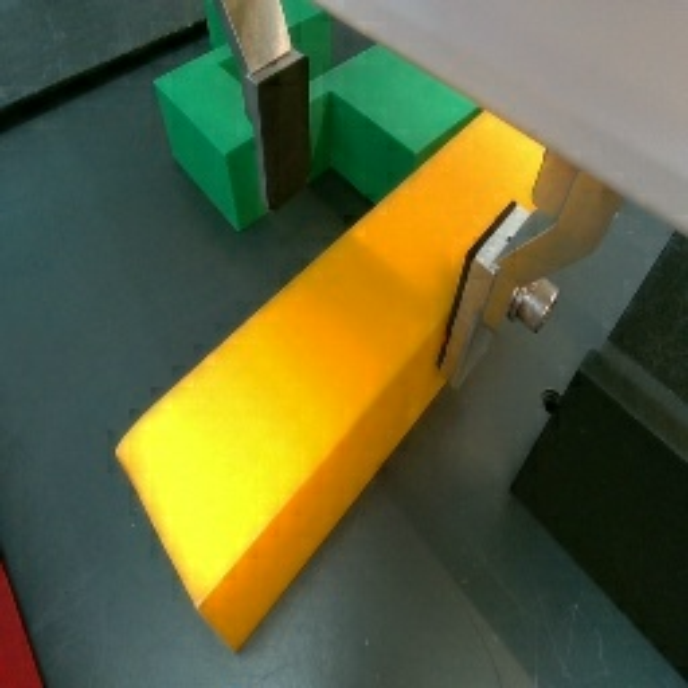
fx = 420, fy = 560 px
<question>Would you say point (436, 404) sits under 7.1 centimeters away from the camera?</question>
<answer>No</answer>
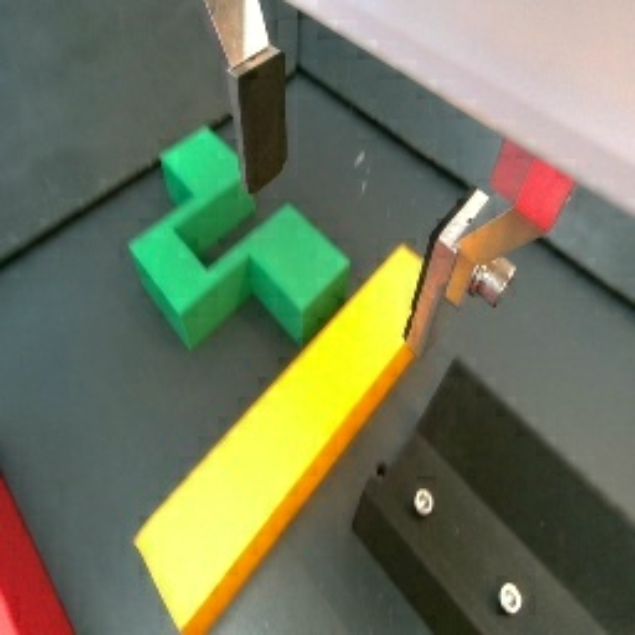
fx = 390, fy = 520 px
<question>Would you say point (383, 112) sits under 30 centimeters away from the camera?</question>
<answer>No</answer>
